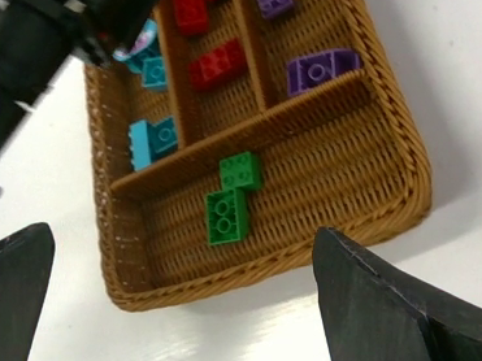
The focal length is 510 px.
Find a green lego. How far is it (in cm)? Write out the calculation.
Location: (228, 213)
Opposite edges: (225, 189), (229, 242)
Size in the image = √((229 − 225)² + (242 − 189)²) = 53 px
Real size ≈ 4.8 cm
Depth = focal length × real size / size in the image = 510 × 4.8 / 53 = 46.2 cm
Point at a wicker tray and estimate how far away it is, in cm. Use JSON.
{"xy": [339, 148], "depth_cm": 44.1}
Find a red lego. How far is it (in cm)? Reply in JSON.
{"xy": [190, 5], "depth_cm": 56.0}
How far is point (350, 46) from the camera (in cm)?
46.6
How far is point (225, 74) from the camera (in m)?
0.518
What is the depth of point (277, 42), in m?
0.512
